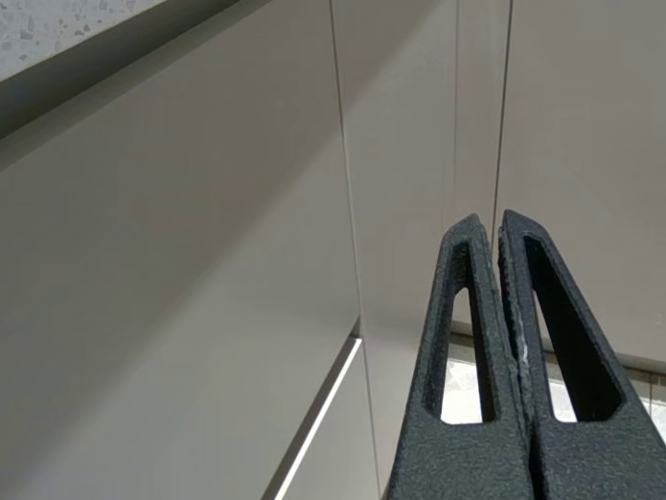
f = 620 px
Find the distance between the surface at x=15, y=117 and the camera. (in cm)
25.2
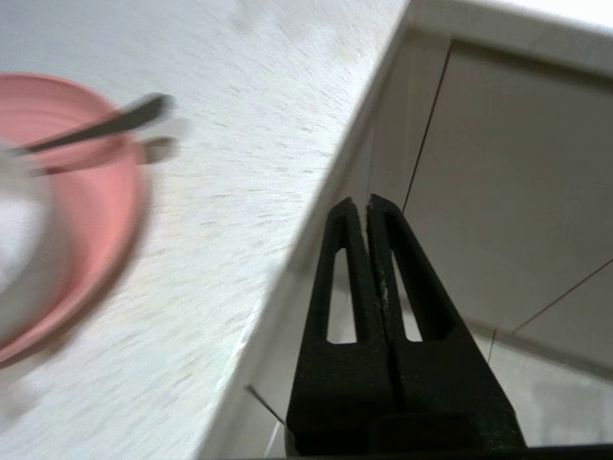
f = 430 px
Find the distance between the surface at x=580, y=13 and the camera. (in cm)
32.2
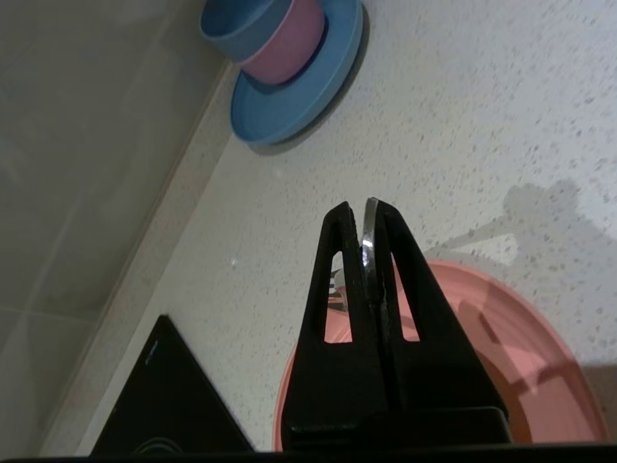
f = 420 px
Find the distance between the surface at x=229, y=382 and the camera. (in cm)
37.5
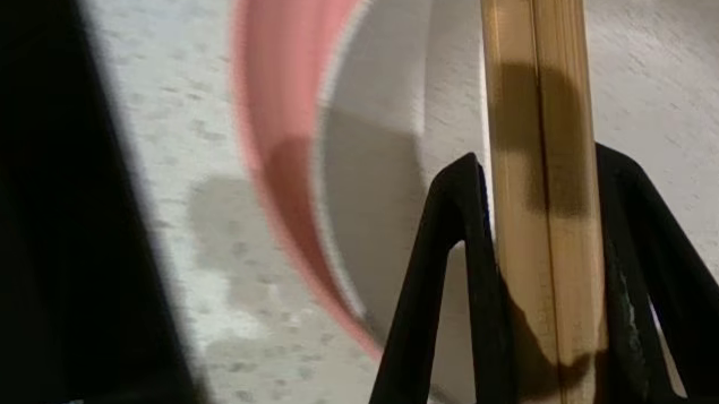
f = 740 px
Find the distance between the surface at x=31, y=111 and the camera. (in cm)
22.6
